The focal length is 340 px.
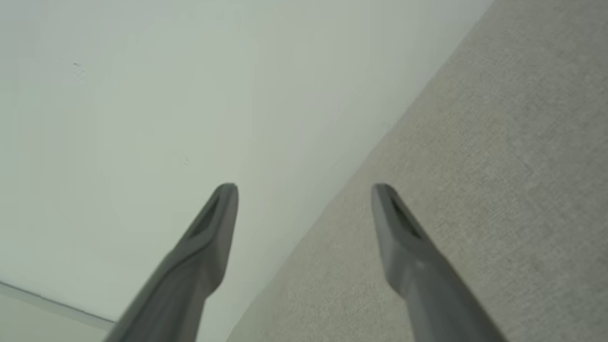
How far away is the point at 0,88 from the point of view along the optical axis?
25.64 inches

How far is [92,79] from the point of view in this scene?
62.8 centimetres

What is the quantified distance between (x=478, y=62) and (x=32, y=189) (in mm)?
970

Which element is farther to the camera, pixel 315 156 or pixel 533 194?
pixel 315 156

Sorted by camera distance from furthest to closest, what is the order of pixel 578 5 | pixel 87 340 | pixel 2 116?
pixel 87 340 → pixel 2 116 → pixel 578 5

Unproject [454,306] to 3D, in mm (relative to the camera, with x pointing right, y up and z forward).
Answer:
(29, -27, 64)

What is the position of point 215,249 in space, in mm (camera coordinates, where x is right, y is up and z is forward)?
(-23, -20, 85)

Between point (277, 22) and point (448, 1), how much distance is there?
0.888 feet

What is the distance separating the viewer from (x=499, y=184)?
229mm

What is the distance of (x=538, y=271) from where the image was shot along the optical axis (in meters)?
0.18

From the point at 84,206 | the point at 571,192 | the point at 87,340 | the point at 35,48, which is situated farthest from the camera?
the point at 87,340

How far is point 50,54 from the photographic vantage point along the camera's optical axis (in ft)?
1.99

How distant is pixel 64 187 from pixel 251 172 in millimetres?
467

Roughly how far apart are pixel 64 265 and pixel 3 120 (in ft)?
1.50

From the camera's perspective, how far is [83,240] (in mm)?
873

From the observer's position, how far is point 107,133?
2.268 feet

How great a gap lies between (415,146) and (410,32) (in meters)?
0.28

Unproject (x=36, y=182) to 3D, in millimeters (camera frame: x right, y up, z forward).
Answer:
(-643, -27, 776)

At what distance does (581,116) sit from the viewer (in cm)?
19.8

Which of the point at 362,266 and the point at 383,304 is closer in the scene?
the point at 383,304

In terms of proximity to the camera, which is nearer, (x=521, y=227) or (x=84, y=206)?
(x=521, y=227)

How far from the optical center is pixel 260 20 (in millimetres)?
550

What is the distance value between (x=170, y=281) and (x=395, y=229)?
0.180 ft
